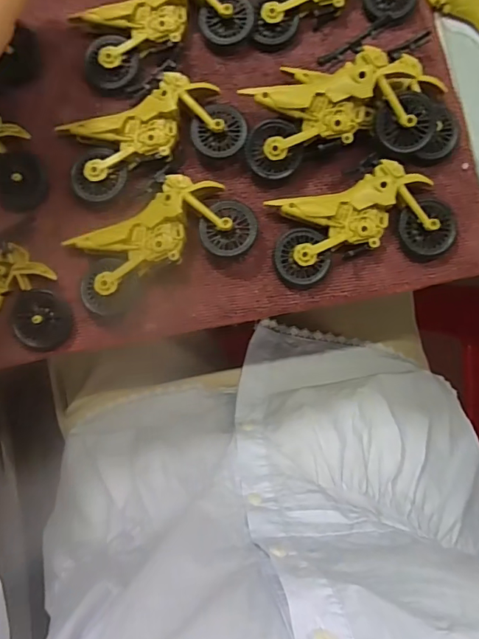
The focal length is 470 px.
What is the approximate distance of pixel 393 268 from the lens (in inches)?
12.34

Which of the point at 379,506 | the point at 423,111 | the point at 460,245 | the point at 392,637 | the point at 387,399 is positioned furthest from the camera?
the point at 387,399

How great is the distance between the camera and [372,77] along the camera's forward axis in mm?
273

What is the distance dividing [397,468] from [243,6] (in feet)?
1.23

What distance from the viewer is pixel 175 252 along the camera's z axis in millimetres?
292

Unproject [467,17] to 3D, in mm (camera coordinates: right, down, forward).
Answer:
(160, -212, 319)

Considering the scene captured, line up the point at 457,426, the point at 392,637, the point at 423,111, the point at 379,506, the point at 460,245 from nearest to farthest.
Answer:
the point at 392,637, the point at 423,111, the point at 460,245, the point at 379,506, the point at 457,426

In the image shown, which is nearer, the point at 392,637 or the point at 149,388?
the point at 392,637

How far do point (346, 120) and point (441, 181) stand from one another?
0.08m

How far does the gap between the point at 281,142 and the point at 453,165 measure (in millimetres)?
120

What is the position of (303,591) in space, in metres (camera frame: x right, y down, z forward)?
(0.030, 0.128, 0.234)

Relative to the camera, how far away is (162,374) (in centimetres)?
45.9

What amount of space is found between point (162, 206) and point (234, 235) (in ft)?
0.16

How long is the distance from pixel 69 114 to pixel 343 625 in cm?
32.7

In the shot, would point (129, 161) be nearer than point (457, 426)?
Yes

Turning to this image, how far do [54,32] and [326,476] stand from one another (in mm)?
380

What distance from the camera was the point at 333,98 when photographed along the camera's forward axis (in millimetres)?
282

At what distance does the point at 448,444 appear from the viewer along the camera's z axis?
1.533ft

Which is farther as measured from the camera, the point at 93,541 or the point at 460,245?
the point at 93,541

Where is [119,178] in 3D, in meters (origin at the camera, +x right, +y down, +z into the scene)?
(-0.078, -0.092, 0.299)

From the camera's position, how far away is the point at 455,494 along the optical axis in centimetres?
43.1

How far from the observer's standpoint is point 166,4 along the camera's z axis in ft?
0.97

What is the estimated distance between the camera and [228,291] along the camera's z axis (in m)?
0.31
